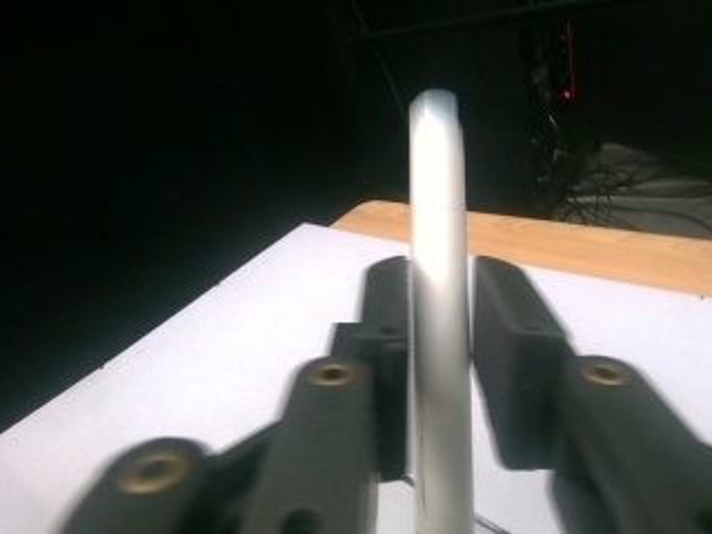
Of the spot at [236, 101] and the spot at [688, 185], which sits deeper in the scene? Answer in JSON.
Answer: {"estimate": "spot at [688, 185]"}
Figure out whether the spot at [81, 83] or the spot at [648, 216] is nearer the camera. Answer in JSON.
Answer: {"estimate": "spot at [81, 83]"}
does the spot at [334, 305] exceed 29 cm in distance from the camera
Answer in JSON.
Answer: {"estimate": true}
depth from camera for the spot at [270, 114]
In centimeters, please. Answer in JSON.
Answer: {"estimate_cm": 107}
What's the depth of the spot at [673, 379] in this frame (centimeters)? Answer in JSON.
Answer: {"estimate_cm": 25}
